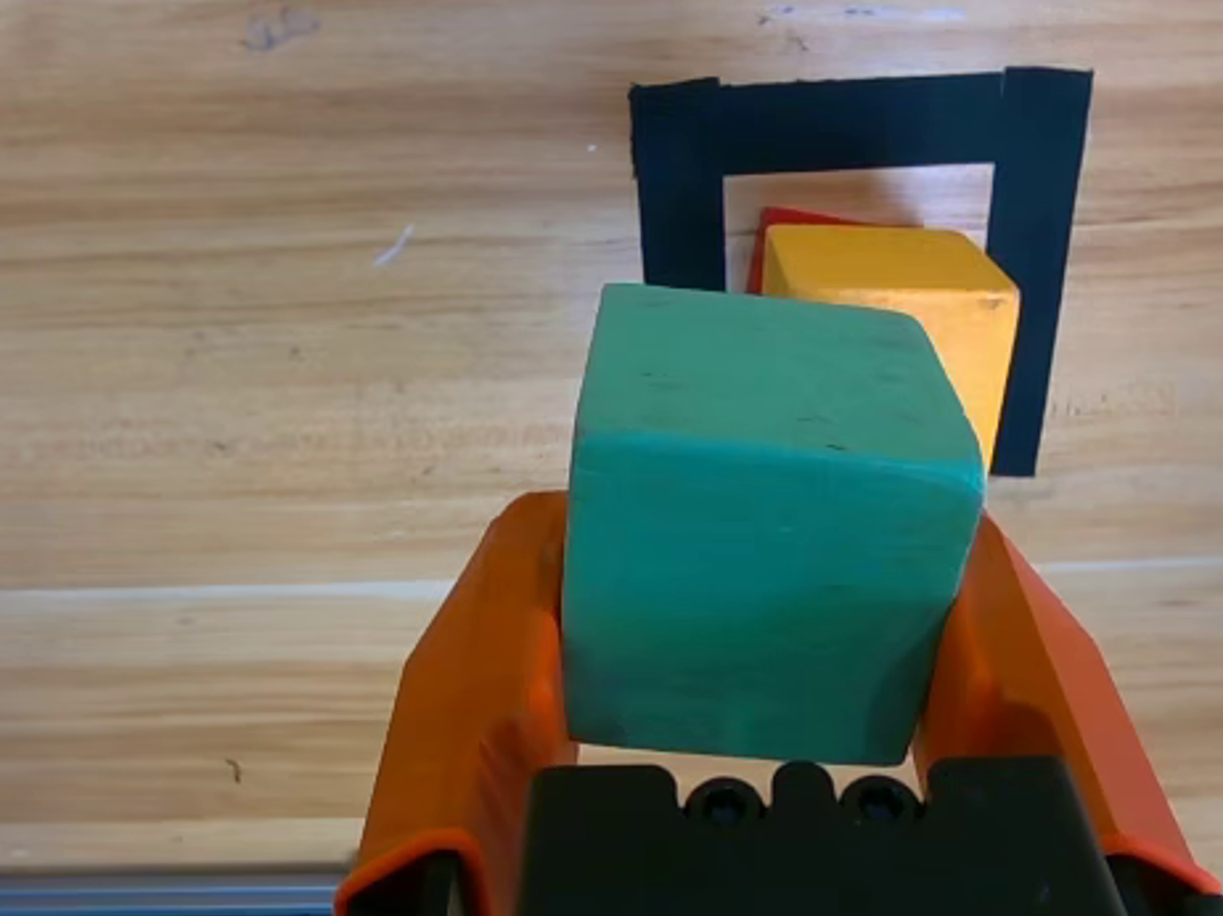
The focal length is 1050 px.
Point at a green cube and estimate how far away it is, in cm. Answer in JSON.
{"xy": [763, 528], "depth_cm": 10.7}
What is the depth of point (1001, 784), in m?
0.080
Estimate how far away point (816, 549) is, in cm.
10.8
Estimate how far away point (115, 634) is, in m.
0.304
